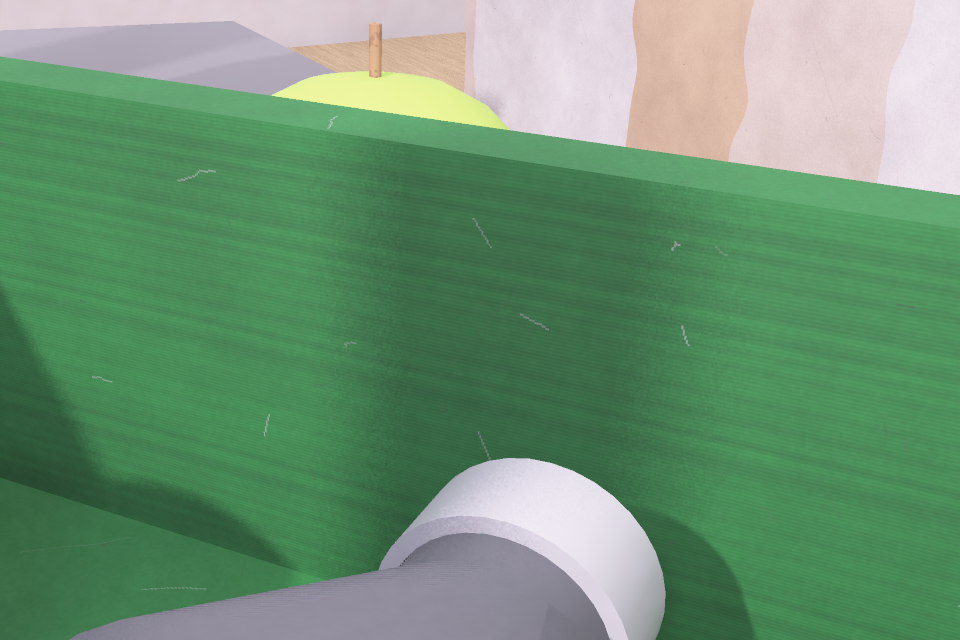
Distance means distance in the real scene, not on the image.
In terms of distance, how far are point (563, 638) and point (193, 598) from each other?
0.09 meters

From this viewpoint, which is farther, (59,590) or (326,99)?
(326,99)

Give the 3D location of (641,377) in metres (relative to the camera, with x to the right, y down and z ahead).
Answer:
(0.020, 0.007, 0.141)

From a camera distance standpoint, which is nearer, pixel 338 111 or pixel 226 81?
pixel 338 111

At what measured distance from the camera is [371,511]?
16.7 cm

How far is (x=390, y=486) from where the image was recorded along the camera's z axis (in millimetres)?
164

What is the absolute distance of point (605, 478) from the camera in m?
0.15

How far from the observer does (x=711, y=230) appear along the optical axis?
131 mm

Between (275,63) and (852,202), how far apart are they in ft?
1.57

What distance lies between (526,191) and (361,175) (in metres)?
0.02

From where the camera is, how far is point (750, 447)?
13.8 centimetres

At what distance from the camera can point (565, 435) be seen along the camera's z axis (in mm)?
149

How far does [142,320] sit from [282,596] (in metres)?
0.10

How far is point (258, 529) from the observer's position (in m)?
0.18

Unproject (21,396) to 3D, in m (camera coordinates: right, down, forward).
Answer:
(-0.077, 0.013, 0.189)

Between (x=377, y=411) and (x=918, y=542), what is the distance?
73 millimetres

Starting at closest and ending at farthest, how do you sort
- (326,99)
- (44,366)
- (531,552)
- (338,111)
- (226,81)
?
1. (531,552)
2. (338,111)
3. (44,366)
4. (326,99)
5. (226,81)

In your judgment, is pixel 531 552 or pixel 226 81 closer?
pixel 531 552

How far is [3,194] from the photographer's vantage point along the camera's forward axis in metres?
0.17

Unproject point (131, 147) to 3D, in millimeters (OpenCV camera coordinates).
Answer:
(-50, -25, 161)

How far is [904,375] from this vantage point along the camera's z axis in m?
0.13

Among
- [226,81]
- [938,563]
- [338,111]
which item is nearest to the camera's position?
[938,563]

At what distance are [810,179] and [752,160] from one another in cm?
42.8
